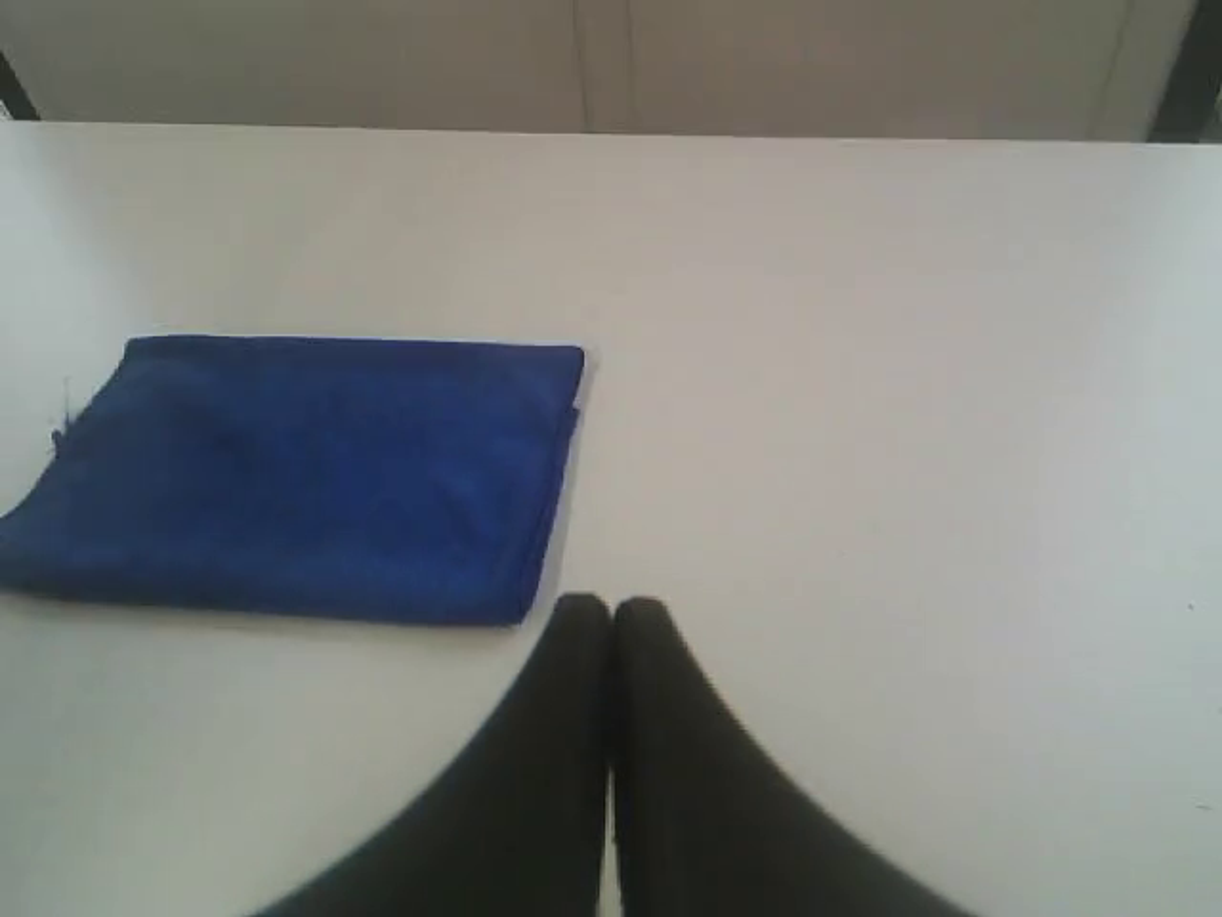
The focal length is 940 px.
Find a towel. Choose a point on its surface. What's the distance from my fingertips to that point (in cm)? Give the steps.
Where the fingertips would meet: pixel (604, 667), depth ≈ 12.0 cm
Towel: pixel (304, 476), depth ≈ 52.3 cm
Ahead = object depth - fingertip depth = 52.3 - 12.0 = 40.3 cm
Right of the fingertips ≈ -16.8 cm
Down from the fingertips ≈ 0.1 cm
Straight-line distance = √(ahead² + right² + down²) = √(40.3² + (-16.8)² + 0.1²) = 43.7 cm
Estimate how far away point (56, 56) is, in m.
1.13
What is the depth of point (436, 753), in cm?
41.6
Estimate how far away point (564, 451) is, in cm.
52.5
